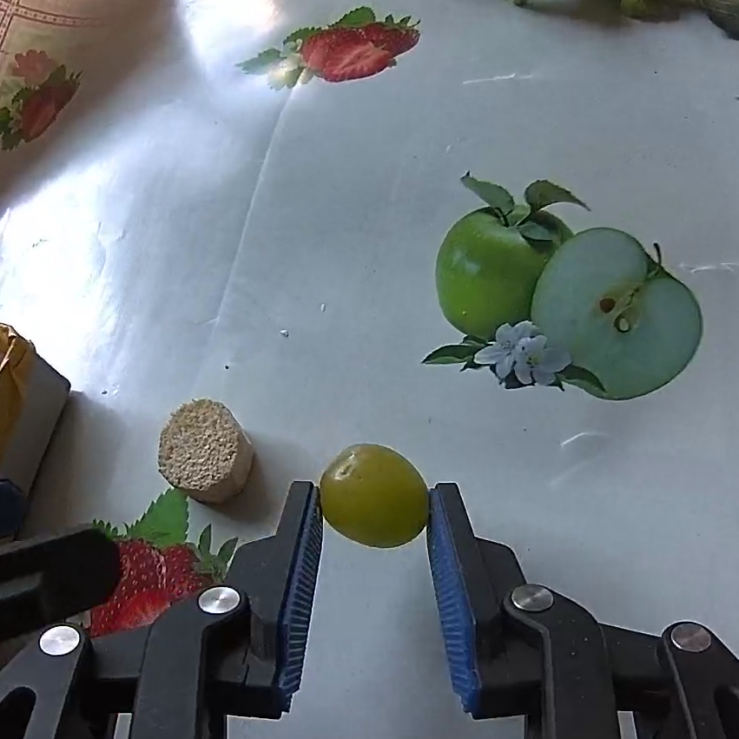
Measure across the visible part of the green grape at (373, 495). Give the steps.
True size ~ 2.5 cm
Edge pixels: (373, 444), (373, 548)
Size in pixels = 548 - 444 = 104 px
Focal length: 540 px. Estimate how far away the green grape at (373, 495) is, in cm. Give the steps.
Depth = focal length * true size / size in pixels = 540 * 2.5 / 104 = 13.0 cm
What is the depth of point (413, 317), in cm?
17.6
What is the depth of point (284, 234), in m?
0.205
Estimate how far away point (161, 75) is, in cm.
28.0
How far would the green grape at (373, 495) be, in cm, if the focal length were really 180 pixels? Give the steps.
Depth = focal length * true size / size in pixels = 180 * 2.5 / 104 = 4.3 cm
